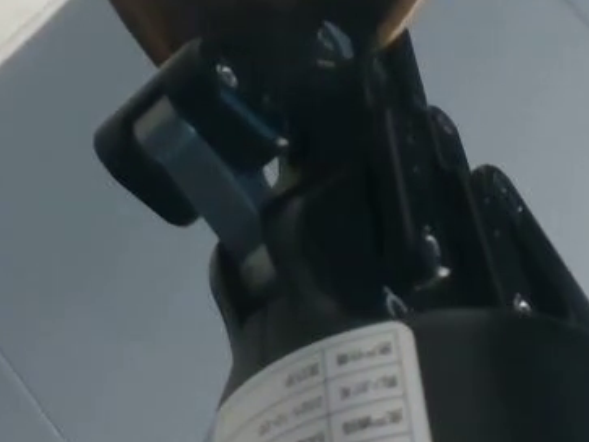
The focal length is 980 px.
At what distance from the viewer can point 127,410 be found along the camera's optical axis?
1.189 m

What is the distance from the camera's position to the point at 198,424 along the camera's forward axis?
1.182m

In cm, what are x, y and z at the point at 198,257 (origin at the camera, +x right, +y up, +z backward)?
(-11.5, -4.4, -118.1)

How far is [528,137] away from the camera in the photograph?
114.7cm

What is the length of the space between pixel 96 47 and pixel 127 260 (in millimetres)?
262

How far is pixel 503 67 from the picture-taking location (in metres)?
1.148

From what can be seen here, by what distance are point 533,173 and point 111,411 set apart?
57.0 cm

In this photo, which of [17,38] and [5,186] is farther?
[5,186]

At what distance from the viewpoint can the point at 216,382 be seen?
1.180 metres

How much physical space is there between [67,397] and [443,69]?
0.596 meters

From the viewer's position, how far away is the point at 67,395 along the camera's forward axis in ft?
3.923

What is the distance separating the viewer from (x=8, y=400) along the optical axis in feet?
3.950

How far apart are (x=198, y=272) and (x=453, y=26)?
1.360ft

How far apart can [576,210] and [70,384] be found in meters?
0.628

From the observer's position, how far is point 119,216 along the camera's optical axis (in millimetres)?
1187

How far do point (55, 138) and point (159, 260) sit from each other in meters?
0.197

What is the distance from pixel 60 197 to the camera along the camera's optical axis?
1.191 metres

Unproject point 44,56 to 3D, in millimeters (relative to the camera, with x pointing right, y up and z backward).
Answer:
(-305, 202, -1184)

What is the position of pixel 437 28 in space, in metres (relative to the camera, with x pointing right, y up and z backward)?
(0.165, 0.224, -1.154)

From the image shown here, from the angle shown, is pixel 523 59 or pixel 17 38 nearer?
pixel 17 38

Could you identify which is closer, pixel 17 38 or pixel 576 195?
pixel 17 38
